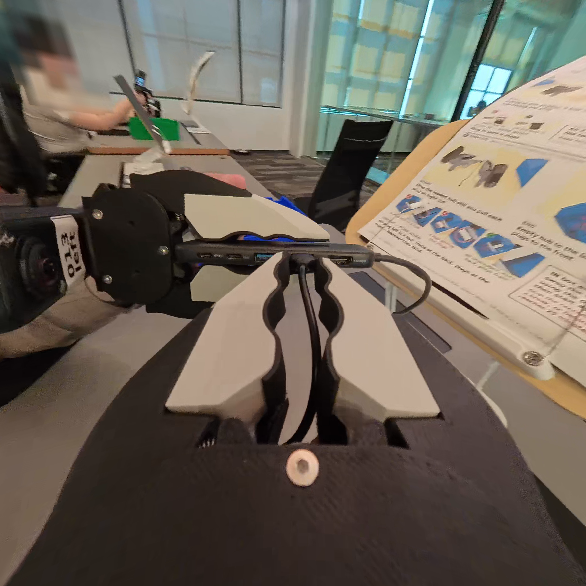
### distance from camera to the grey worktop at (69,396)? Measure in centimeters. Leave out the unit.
34.2

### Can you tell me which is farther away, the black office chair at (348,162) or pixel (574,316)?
black office chair at (348,162)

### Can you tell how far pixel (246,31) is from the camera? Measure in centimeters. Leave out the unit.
398.3

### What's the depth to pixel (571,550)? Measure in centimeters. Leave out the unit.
25.5

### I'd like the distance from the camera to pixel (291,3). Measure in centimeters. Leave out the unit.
394.9

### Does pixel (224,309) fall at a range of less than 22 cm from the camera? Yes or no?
Yes.

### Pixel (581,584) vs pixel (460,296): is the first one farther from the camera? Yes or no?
No.

